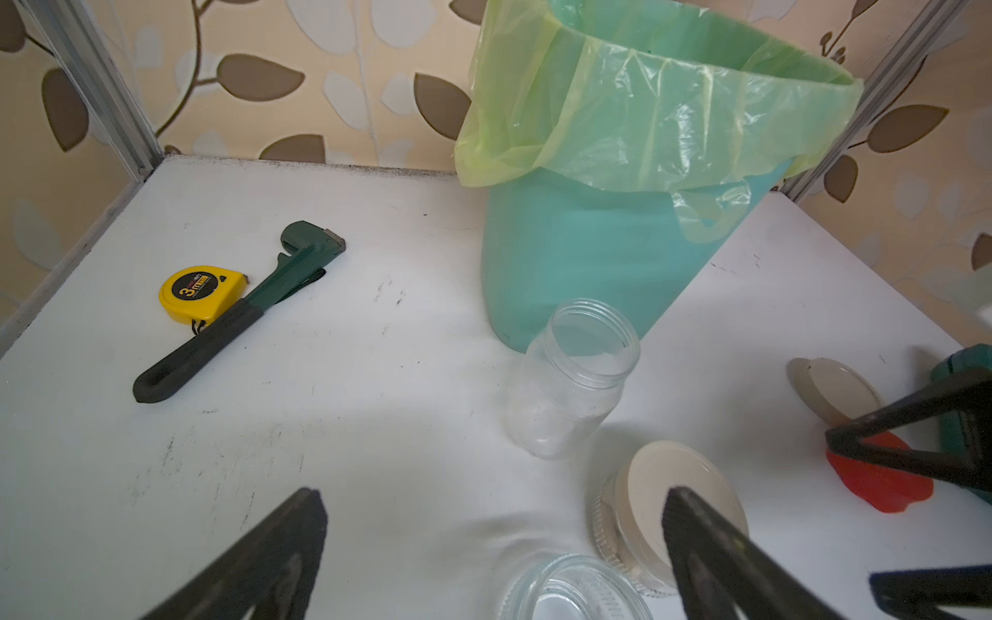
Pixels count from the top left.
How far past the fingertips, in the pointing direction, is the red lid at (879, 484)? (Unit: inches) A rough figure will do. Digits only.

6

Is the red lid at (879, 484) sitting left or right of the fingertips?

right

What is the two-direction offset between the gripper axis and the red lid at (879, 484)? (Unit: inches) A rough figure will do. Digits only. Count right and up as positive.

(14, -7)

